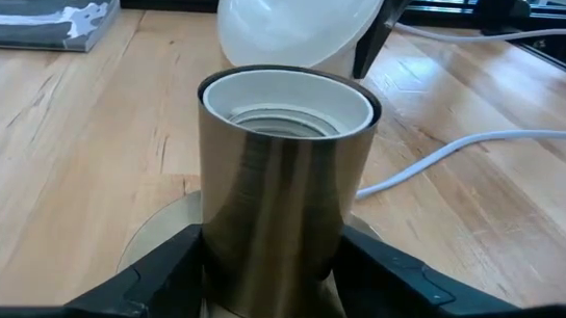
### Where in the image do you see a socket, and how far from the camera (in cm)?
(282,188), 7.4 centimeters

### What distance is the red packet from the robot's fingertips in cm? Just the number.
Not in this picture.

